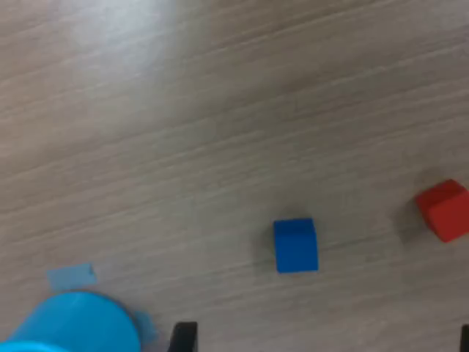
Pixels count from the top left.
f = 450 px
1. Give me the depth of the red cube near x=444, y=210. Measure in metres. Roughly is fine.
0.26 m
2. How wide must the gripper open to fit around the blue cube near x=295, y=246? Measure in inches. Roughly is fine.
1 in
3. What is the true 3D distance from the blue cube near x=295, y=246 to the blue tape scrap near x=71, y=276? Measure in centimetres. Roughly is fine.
16 cm
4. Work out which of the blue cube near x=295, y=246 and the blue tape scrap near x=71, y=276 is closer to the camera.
The blue cube
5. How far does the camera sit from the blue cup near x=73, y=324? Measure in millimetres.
273 mm
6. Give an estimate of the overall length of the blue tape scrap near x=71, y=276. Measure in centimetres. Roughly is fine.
3 cm
